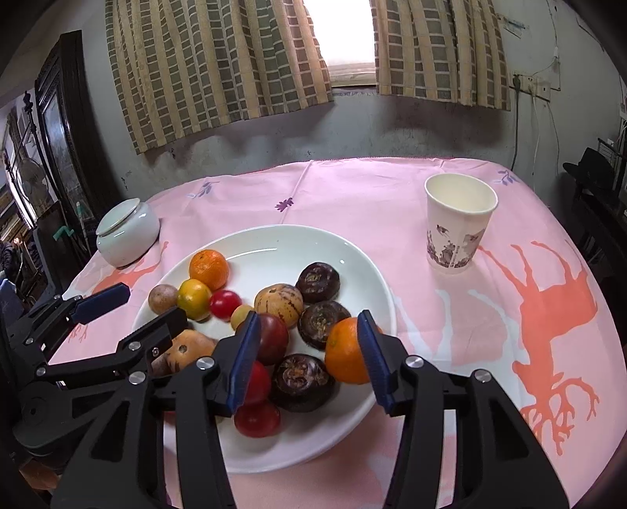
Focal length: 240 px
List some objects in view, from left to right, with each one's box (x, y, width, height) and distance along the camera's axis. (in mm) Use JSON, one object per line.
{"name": "white ceramic jar", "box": [96, 198, 64, 70], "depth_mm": 319}
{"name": "white plate", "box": [133, 225, 264, 248], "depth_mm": 271}
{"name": "yellow fruit", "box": [177, 279, 35, 42], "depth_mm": 210}
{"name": "orange fruit", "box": [189, 249, 40, 43], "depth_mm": 237}
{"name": "red tomato", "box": [209, 290, 33, 30], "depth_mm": 208}
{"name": "red tomato", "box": [234, 401, 47, 37], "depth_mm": 127}
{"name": "red tomato", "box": [244, 361, 27, 44], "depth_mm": 128}
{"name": "brown round fruit", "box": [254, 283, 50, 45], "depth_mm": 186}
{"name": "brown round fruit", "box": [270, 354, 65, 59], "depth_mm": 142}
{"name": "brown round fruit", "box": [296, 262, 44, 41], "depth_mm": 213}
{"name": "brown round fruit", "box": [298, 301, 52, 50], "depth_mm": 180}
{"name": "orange fruit", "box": [324, 317, 46, 67], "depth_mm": 136}
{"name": "white paper cup", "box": [425, 173, 73, 101], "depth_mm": 205}

